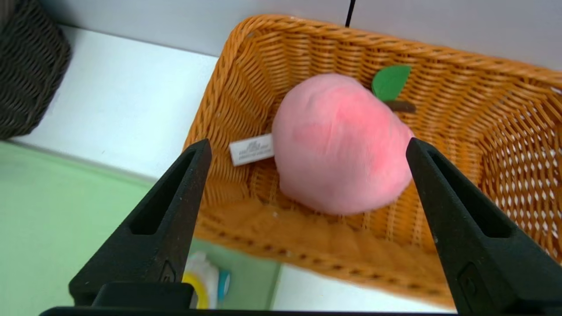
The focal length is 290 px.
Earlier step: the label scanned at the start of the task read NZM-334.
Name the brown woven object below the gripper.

It is a basket.

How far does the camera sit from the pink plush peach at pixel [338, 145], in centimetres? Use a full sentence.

In camera coordinates, the pink plush peach at pixel [338, 145] has a depth of 20.6cm.

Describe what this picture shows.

A black two-fingered gripper is held over a brown woven basket containing a fuzzy pink plush toy with a green leaf, on a white and pale green surface.

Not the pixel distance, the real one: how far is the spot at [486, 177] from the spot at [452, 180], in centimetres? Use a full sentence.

The spot at [486, 177] and the spot at [452, 180] sit about 22.7cm from each other.

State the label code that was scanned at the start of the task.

The scanned label code was NZM-334.

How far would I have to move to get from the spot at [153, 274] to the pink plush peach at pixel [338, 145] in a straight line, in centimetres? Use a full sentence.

A straight line from the spot at [153, 274] to the pink plush peach at pixel [338, 145] would be 16.1cm long.

